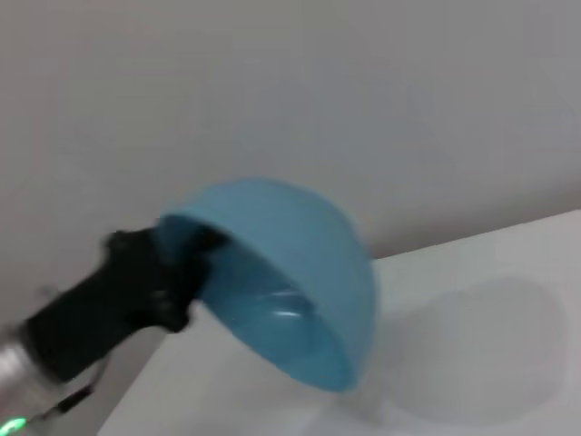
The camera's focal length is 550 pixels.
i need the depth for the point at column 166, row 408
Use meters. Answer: approx. 0.677 m
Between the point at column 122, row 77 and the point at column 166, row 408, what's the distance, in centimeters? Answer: approx. 39.2 cm
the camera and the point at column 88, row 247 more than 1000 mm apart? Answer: no
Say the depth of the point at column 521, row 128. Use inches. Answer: approx. 17.5 in
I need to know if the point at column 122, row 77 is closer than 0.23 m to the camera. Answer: no
